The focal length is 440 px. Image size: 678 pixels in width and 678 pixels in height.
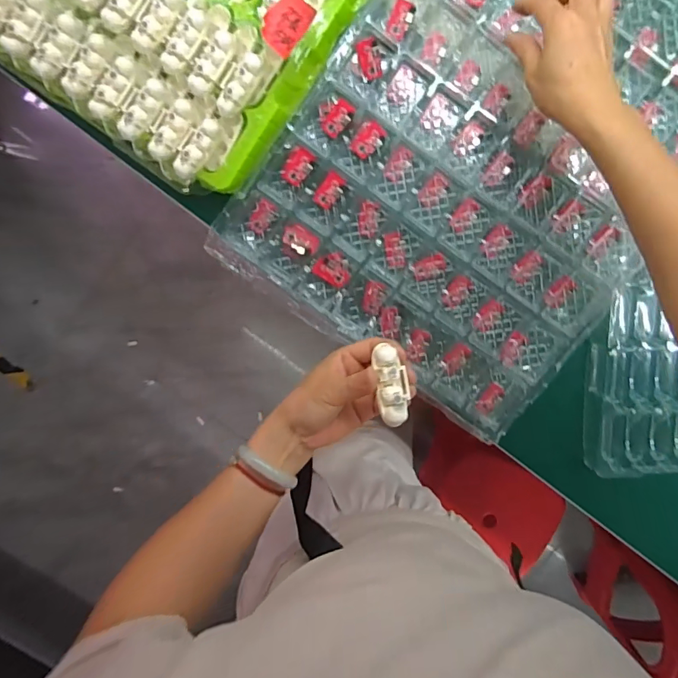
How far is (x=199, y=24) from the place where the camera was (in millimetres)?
411

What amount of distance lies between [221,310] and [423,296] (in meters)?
0.979

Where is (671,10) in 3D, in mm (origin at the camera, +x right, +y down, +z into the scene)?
(321, -317, 358)

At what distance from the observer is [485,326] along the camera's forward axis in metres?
0.474

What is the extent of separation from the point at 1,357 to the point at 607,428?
157.9 cm

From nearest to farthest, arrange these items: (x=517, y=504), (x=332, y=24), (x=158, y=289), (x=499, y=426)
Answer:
(x=332, y=24) < (x=499, y=426) < (x=517, y=504) < (x=158, y=289)

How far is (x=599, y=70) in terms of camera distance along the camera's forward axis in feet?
0.930

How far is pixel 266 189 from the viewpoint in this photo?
0.460 meters

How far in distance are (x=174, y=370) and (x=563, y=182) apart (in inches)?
49.38

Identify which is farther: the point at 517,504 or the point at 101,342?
the point at 101,342

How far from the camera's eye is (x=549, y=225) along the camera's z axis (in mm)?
430

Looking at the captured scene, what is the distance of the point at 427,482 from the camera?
94.4 cm

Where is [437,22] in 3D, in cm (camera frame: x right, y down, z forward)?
(10.0, -31.9, 40.4)

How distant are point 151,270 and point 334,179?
105.1 centimetres

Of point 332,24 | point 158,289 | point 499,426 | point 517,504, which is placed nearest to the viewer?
point 332,24

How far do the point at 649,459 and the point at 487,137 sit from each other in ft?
1.401

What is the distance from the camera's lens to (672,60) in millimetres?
362

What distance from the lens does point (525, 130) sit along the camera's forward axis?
419 mm

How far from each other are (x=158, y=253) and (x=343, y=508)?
1.085 m

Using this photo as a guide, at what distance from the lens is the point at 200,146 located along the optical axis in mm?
433

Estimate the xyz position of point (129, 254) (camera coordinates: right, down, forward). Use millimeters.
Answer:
(-590, -253, 1349)

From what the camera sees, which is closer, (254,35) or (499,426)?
(254,35)

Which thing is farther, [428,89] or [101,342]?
[101,342]
